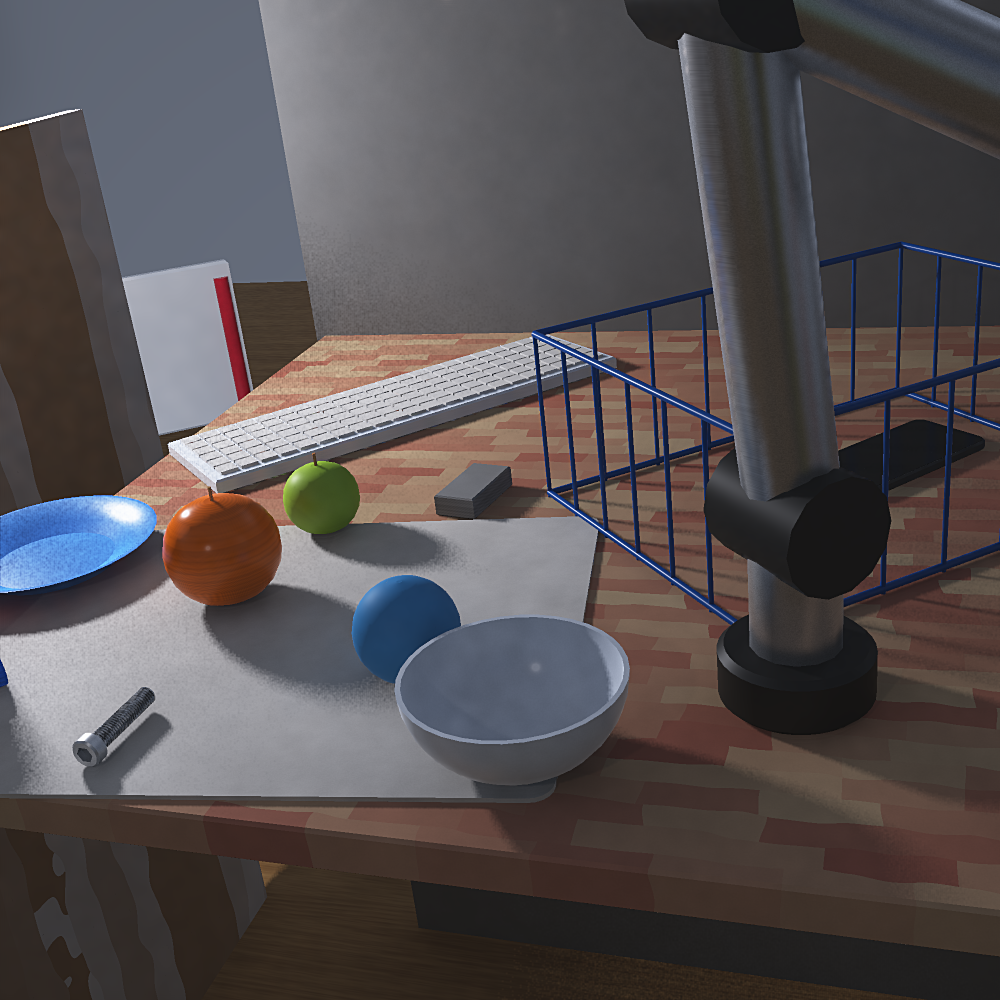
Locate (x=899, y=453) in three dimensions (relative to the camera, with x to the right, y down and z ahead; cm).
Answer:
(31.8, -3.7, 98.6)

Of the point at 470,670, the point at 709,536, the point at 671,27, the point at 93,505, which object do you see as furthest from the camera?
the point at 93,505

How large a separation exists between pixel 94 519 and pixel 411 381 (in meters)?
0.362

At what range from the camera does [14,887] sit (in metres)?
1.409

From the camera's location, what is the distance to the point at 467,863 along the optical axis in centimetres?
62.6

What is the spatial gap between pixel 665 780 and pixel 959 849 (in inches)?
5.84

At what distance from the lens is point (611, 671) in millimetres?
687

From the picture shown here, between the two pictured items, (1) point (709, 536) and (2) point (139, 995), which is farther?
(2) point (139, 995)

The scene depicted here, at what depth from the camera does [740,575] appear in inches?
33.42

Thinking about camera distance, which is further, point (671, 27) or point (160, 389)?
point (160, 389)

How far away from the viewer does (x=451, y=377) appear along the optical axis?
49.23 inches

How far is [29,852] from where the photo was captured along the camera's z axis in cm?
143.2

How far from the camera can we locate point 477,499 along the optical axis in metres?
0.975

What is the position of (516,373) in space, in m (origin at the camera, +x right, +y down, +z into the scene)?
(0.017, -0.127, 1.243)

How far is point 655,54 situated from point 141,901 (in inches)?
48.79

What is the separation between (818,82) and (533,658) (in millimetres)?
767

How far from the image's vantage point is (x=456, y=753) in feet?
2.039

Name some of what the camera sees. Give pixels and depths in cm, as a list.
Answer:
- plate (68, 541): 100.4 cm
- block (473, 491): 98.2 cm
